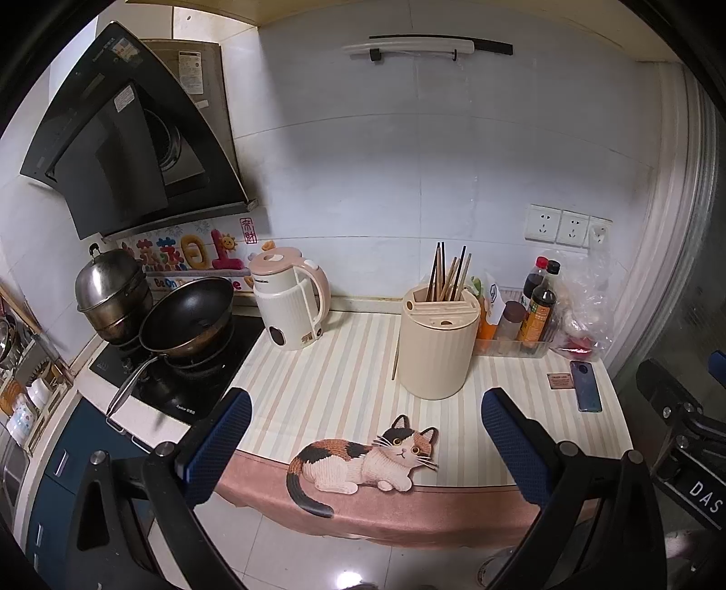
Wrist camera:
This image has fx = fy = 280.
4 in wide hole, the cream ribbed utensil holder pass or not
no
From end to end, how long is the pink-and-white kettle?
10.1 in
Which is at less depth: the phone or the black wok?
the phone
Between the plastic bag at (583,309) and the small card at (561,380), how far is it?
7.1 in
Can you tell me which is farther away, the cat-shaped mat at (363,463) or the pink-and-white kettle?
the pink-and-white kettle
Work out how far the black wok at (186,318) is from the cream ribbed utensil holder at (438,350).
28.0 in
